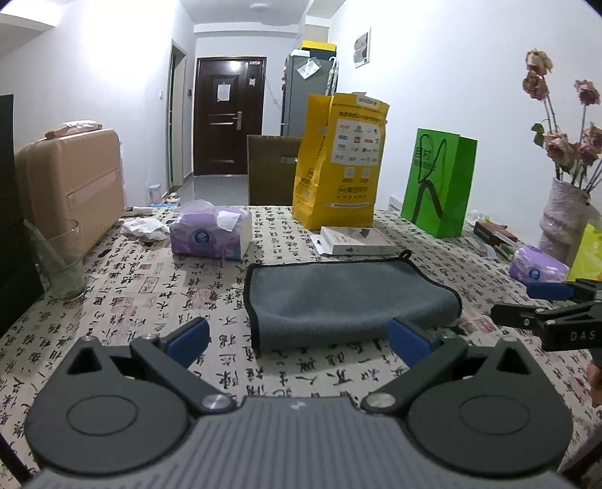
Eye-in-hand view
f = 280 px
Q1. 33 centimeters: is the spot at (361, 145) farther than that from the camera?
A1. yes

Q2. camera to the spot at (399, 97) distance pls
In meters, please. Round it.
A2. 1.50 meters

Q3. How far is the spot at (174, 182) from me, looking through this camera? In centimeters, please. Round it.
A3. 372 centimeters

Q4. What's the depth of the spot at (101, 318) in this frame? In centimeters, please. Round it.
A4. 30 centimeters

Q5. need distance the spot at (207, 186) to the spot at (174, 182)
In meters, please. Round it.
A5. 0.52 meters

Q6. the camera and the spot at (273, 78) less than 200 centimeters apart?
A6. no

